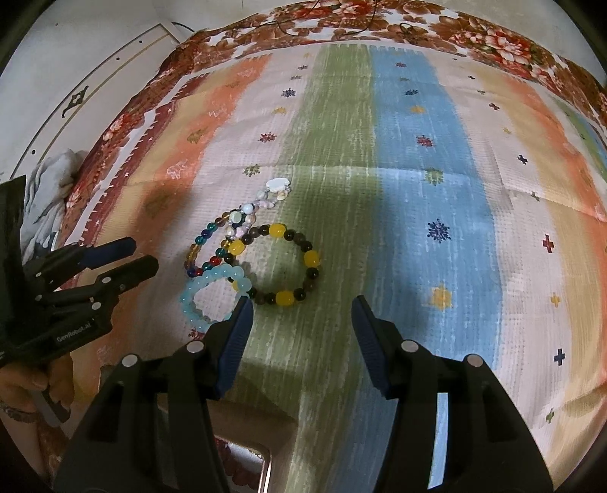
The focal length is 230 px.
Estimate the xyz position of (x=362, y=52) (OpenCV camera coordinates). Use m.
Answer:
(0.123, -0.402, 0.348)

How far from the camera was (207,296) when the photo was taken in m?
0.195

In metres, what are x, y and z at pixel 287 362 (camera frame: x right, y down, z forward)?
(-0.012, 0.088, 0.160)

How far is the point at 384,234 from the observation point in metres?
0.188

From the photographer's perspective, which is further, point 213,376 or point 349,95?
point 349,95

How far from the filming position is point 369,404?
13.3 cm

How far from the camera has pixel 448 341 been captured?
0.138m

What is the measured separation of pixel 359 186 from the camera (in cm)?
21.3

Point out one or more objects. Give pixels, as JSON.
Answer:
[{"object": "floral bedcover", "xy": [493, 42]}]

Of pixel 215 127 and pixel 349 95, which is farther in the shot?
pixel 215 127

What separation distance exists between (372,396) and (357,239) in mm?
126

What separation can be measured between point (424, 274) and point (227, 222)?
0.187 m

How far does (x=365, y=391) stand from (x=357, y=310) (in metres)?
0.080

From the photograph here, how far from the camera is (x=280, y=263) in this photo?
0.643ft

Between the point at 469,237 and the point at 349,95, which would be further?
the point at 349,95

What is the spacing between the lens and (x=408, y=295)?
162 mm

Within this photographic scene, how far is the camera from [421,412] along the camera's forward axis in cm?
4.5

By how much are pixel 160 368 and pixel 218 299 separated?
0.423ft
